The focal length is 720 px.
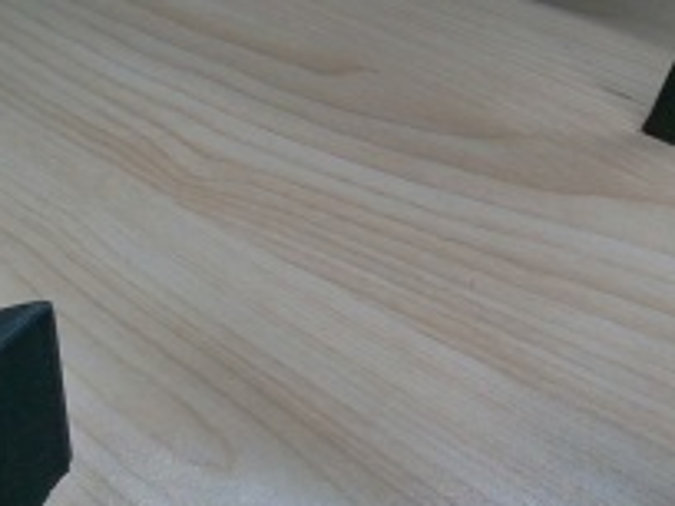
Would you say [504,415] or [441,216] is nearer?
[504,415]

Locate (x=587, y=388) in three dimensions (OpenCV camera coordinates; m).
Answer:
(0.037, 0.020, 0.106)

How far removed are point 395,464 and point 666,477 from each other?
0.123ft

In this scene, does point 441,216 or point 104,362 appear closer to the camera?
point 104,362

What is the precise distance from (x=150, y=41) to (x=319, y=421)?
0.101 meters

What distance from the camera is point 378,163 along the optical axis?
138 mm

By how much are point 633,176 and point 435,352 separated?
65 mm

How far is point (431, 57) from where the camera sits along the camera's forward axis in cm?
16.9

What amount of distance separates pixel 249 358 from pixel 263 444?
0.046 feet

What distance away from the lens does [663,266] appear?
127 millimetres

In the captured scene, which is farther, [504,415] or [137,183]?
[137,183]

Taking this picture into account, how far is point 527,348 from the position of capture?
0.110 m

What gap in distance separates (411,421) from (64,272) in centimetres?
5.7

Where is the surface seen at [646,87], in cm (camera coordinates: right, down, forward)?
(7.3, -3.9, 17.0)

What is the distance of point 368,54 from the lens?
166 mm

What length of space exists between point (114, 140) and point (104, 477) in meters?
0.068

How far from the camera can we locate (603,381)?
107 mm

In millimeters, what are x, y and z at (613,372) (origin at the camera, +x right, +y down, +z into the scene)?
(42, 18, 108)

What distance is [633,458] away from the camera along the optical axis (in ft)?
0.321

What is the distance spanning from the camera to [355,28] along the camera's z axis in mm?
175

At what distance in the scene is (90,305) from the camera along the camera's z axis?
0.350ft
